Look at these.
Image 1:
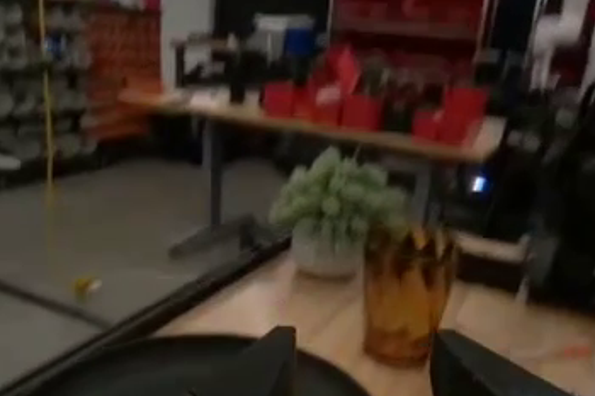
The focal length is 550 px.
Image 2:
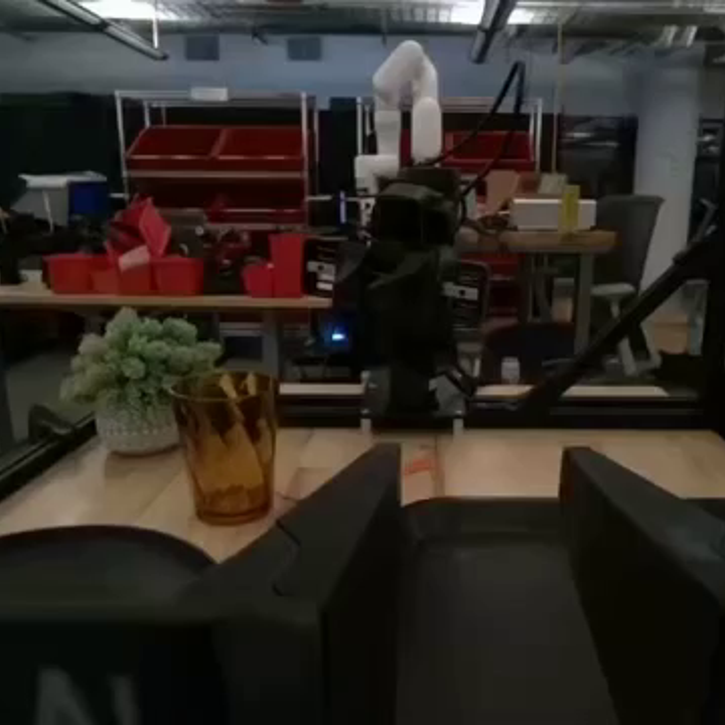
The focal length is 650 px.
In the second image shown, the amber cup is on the left.
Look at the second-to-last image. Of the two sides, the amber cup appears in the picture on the right.
